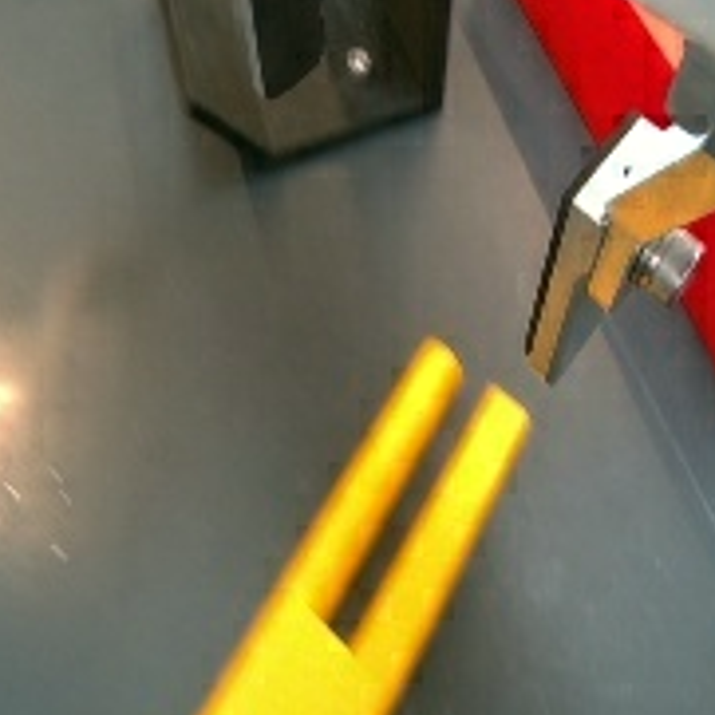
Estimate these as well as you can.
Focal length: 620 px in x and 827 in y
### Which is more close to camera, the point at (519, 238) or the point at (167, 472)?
the point at (167, 472)

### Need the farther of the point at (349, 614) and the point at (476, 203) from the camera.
the point at (476, 203)

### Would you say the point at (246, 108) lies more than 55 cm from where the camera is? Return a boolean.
false

